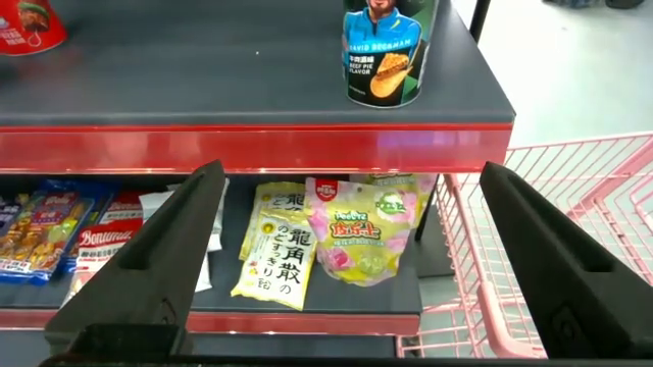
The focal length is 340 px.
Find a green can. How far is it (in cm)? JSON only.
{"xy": [388, 51], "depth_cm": 23.2}
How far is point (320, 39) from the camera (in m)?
0.360
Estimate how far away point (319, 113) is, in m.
0.265
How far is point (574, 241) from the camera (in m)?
0.087
